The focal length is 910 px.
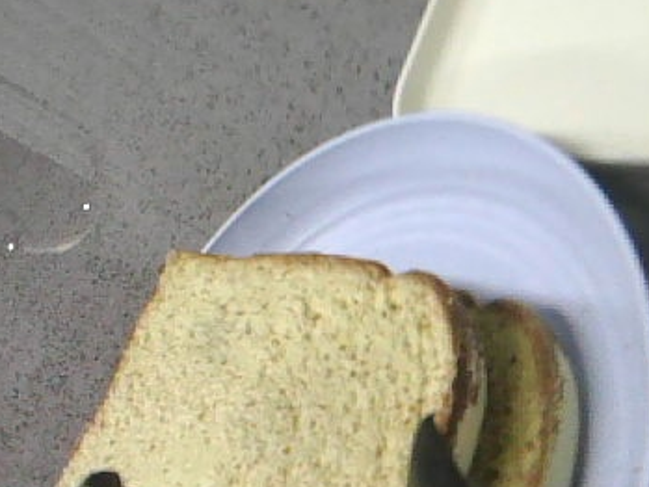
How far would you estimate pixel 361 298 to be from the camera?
0.859ft

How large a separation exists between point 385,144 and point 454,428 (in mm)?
117

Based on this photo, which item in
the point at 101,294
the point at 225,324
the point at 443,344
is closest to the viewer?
the point at 443,344

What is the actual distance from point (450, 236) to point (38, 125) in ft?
1.351

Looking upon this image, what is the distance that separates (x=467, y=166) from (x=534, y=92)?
39 mm

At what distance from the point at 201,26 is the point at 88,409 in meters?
0.224

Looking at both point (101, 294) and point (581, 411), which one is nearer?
point (581, 411)

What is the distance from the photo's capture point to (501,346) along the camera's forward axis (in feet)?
0.840

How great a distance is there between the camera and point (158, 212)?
0.462 meters

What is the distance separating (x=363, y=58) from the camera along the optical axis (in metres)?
0.395

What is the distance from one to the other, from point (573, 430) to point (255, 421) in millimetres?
86

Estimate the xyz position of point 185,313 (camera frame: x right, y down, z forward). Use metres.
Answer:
(-0.047, 0.023, 0.304)

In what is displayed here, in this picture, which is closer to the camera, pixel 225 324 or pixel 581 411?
pixel 581 411

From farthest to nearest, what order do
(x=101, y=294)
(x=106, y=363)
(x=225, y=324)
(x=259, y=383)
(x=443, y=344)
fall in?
(x=101, y=294) > (x=106, y=363) > (x=225, y=324) > (x=259, y=383) > (x=443, y=344)

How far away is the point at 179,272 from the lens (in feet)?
1.041

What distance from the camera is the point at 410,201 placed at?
32.2cm

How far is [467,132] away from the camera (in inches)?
11.49

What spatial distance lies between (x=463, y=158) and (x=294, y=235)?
0.266ft

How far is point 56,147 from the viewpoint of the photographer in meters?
0.593

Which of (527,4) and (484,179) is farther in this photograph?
(527,4)

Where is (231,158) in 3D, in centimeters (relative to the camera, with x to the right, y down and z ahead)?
(-4.4, -4.0, 43.6)

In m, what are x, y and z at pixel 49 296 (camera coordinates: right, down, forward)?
(-0.155, 0.030, 0.506)

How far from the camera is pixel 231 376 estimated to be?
276mm
